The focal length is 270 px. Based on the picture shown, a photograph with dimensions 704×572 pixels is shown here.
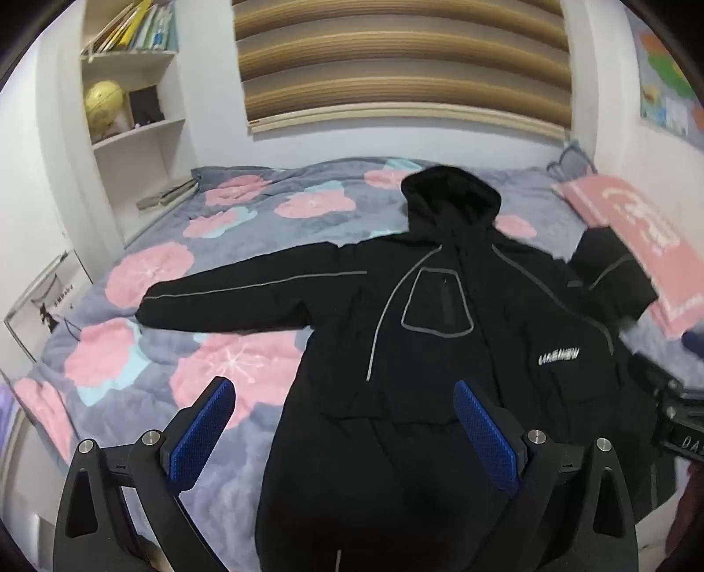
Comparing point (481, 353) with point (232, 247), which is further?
point (232, 247)

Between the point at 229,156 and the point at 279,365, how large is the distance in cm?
108.0

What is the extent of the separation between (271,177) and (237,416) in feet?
3.22

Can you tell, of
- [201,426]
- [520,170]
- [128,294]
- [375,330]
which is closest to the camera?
[201,426]

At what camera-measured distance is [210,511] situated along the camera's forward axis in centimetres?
19.2

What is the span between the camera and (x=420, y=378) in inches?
12.01

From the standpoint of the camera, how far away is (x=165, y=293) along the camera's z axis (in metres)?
0.47

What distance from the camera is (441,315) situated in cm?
39.4

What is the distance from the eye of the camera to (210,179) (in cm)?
103.0

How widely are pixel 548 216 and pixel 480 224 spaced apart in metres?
0.34

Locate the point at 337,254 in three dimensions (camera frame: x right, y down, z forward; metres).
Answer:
(-0.019, -0.091, 0.537)

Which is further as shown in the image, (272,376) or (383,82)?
(383,82)

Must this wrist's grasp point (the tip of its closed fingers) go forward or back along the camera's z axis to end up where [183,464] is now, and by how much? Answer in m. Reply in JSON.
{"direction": "back", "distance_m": 0.071}

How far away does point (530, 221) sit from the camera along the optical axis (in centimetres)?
62.9

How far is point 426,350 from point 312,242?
0.38 meters

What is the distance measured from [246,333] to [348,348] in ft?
0.55

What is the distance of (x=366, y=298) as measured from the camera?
1.398 feet

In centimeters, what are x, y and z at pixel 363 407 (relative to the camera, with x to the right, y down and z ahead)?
(1.8, 11.6, 27.8)

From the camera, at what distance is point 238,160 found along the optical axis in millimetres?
1032

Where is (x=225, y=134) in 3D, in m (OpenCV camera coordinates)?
(-0.528, -0.721, 0.941)

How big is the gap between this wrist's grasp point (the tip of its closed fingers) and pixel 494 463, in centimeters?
8.2

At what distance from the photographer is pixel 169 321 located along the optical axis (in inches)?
16.68

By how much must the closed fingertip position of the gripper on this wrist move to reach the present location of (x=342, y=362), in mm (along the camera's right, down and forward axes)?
(-6, 43, 203)

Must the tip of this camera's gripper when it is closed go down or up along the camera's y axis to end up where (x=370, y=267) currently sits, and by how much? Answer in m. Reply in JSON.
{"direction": "up", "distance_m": 0.093}

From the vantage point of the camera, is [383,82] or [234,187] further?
[234,187]

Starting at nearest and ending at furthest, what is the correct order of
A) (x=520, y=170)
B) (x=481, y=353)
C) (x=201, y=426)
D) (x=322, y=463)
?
1. (x=201, y=426)
2. (x=322, y=463)
3. (x=481, y=353)
4. (x=520, y=170)

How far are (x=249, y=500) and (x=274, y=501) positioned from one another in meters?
0.04
